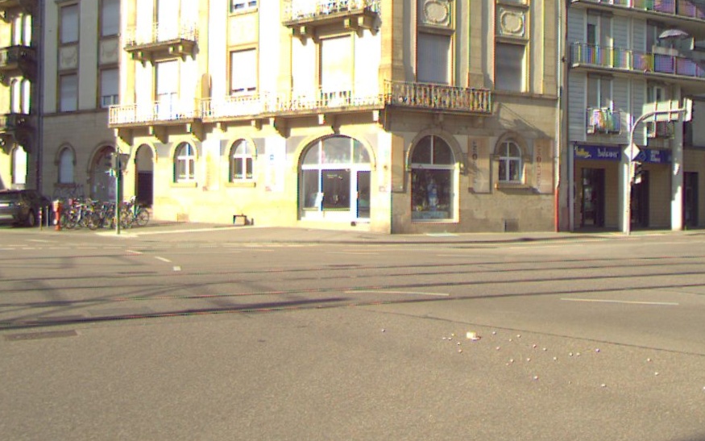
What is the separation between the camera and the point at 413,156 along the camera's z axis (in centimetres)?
3119

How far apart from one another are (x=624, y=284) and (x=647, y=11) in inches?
1186

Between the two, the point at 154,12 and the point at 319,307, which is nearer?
the point at 319,307

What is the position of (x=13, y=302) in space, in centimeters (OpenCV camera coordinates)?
(-386, 89, 895)

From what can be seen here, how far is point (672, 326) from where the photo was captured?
26.8 ft

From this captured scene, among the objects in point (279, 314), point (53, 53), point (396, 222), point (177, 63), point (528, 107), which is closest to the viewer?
point (279, 314)

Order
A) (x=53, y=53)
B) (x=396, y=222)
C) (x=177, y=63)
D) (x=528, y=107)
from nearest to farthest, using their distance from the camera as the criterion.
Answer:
1. (x=396, y=222)
2. (x=528, y=107)
3. (x=177, y=63)
4. (x=53, y=53)

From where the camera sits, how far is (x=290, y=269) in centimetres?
1281

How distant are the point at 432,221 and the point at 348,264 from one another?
59.1 ft

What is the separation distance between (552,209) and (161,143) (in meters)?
18.3

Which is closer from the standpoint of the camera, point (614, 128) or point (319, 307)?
point (319, 307)

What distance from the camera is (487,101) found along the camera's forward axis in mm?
32667

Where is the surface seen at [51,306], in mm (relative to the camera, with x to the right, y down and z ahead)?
(-3312, 909, 8707)

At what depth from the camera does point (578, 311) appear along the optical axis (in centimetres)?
912

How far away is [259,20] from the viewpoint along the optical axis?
3382cm

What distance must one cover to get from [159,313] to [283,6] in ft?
84.0

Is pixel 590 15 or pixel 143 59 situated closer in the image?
pixel 590 15

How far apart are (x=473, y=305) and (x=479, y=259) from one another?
20.3 feet

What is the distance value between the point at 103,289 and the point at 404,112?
21.7 m

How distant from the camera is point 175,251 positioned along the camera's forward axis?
16904 mm

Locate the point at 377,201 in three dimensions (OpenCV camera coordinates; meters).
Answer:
(0.94, -0.73, 30.52)

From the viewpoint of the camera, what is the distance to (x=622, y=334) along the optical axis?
7.67 metres

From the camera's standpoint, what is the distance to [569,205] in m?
41.0
